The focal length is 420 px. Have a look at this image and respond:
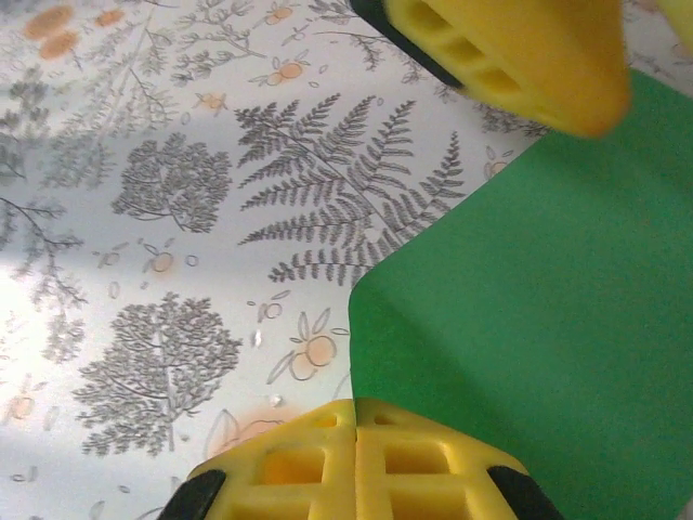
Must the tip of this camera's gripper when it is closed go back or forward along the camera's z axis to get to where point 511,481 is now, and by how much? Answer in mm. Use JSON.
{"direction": "back", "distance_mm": 34}

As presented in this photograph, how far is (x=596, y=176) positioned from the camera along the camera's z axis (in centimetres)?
15.1

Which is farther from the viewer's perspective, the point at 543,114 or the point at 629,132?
the point at 629,132

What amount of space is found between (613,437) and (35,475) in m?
0.182

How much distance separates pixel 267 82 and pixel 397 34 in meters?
0.143

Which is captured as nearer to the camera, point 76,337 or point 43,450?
point 43,450

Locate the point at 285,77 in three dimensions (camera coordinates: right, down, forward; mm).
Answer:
(-34, -97, 224)

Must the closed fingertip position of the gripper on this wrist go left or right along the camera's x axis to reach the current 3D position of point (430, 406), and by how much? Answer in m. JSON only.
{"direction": "right", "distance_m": 0.024}

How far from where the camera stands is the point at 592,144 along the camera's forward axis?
157 mm

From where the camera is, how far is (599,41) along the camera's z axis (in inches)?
3.76

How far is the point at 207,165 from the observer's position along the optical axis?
0.661 ft

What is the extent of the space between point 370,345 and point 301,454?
0.073 m

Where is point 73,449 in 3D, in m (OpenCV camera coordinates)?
(-0.095, 0.065, 0.144)

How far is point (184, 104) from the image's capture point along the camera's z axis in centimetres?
22.9

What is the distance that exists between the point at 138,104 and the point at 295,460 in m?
0.233

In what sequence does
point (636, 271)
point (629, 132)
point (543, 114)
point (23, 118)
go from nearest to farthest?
1. point (543, 114)
2. point (636, 271)
3. point (629, 132)
4. point (23, 118)

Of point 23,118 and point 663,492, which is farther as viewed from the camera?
point 23,118

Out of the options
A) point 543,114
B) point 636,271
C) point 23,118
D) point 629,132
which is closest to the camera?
point 543,114

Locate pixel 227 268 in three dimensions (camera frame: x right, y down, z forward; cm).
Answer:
(-4.9, 0.3, 17.0)

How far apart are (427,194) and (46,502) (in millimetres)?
169

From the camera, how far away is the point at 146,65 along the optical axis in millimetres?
256

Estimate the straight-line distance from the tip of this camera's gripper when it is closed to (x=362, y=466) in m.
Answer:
0.030

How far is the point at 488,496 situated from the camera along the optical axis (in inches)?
2.20

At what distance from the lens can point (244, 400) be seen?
5.57 inches

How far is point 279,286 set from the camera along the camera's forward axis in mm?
161

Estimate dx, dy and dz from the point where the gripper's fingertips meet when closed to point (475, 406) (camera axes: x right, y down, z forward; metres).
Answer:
(0.037, 0.009, 0.034)

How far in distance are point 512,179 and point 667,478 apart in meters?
0.104
